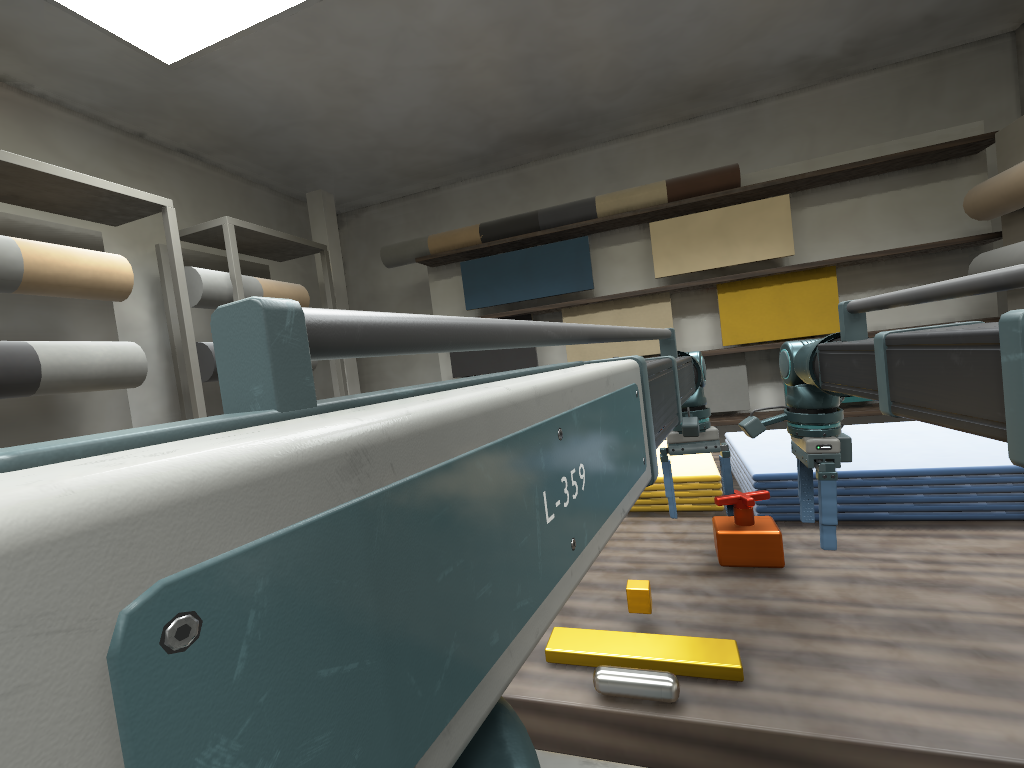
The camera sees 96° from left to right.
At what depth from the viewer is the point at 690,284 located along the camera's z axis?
355.3 cm

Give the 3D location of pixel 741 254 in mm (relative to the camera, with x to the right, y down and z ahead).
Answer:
(1765, -996, 3522)

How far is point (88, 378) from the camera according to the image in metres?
2.264

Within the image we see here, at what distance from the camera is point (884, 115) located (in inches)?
150.45

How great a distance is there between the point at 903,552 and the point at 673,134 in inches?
179.92

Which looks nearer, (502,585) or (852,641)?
(502,585)

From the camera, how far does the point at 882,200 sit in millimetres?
3378

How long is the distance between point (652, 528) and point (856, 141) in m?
4.619

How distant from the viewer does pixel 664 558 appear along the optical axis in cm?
79.6

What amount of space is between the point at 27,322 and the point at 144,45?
5.443 ft

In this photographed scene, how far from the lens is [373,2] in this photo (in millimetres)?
2530

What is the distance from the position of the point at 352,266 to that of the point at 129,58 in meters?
2.933

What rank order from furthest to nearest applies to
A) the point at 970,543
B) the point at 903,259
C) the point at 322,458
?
the point at 903,259 > the point at 970,543 > the point at 322,458

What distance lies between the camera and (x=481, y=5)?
2.644 m

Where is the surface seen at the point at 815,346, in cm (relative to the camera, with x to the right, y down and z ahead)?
(36.0, -4.4, 54.3)

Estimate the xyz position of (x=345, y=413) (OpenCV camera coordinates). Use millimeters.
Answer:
(-39, 7, 107)

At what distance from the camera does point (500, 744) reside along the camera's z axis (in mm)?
126

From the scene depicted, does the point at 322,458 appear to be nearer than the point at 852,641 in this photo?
Yes

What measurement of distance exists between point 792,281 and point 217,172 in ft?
16.153

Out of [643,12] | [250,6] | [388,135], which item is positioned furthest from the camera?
[388,135]

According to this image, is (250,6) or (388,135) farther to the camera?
(388,135)

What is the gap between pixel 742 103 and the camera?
13.543ft

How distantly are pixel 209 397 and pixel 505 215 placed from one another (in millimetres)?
3275
